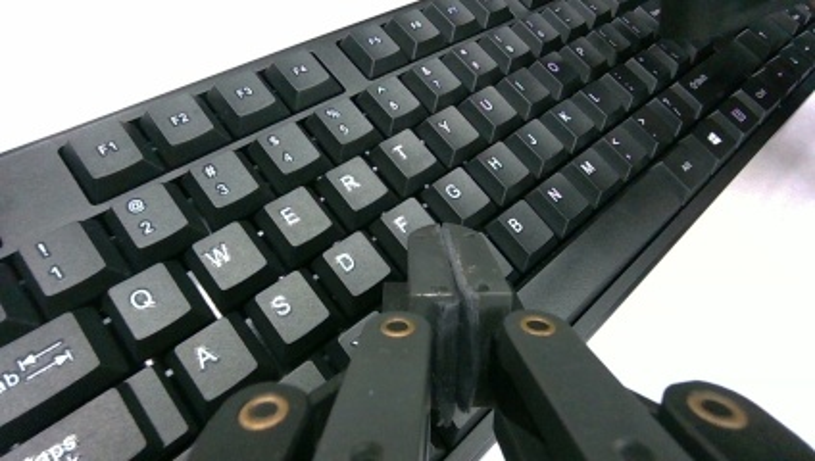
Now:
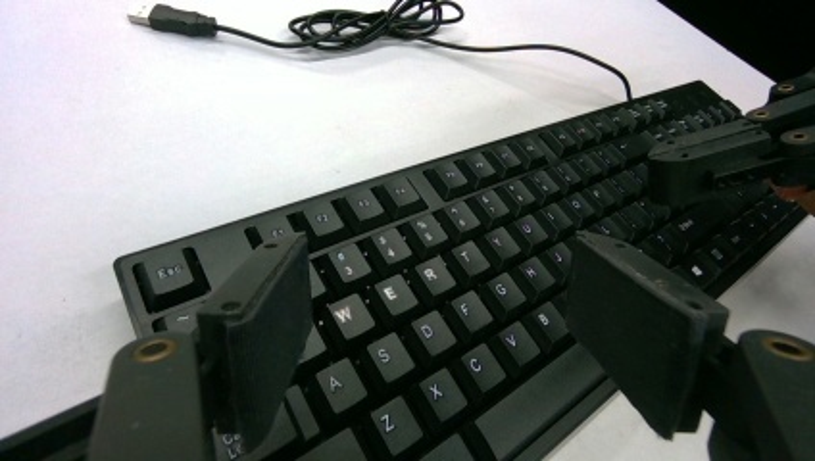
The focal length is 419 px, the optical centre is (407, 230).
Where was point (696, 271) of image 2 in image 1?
[714, 139]
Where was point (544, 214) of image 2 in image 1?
[511, 83]
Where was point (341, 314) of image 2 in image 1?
[213, 255]
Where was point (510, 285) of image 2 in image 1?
[466, 184]
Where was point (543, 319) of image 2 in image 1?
[514, 225]
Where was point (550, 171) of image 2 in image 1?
[516, 27]
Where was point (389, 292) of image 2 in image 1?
[287, 215]
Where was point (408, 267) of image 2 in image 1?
[319, 174]
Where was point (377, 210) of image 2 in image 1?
[266, 99]
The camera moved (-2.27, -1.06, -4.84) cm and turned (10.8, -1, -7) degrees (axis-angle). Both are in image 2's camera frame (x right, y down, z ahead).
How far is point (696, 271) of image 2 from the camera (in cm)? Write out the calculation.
Match in image 1: (714, 139)
Lens distortion: small
With the camera's turn undone = (714, 139) rotated by (-10.8, 1, 7) degrees = (725, 257)
Parallax in x = 725 - 696 = 29 px
Pixels from centre = 725 - 407 = 318 px
Depth = (focal length * move right - pixels from centre * move ahead) / parallax = (419 * (-2.27) - 318 * (-4.84)) / 29 = (-951.13 - (-1539.12)) / 29 = 587.99 / 29 = 20.3 cm
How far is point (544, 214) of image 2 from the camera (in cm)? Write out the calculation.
Match in image 1: (511, 83)
Lens distortion: small
With the camera's turn undone = (511, 83) rotated by (-10.8, 1, 7) degrees = (526, 180)
Parallax in y = 180 - 214 = -34 px
Pixels from centre = 180 - 230 = -50 px
Depth = (focal length * move down - pixels from centre * move ahead) / parallax = (419 * (-1.06) - (-50) * (-4.84)) / (-34) = (-444.14 - 242) / (-34) = -686.14 / (-34) = 20.2 cm
